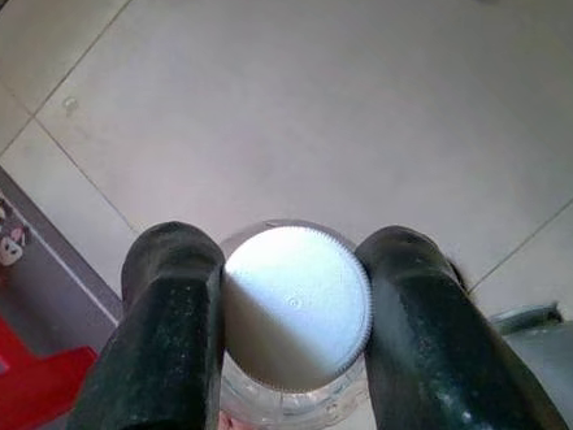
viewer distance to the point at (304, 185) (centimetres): 65.0
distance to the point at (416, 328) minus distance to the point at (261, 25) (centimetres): -59.6
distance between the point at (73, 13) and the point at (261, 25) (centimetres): 29.1
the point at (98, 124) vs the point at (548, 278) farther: point at (98, 124)
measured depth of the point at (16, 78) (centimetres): 74.9
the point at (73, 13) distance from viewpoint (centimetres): 74.1
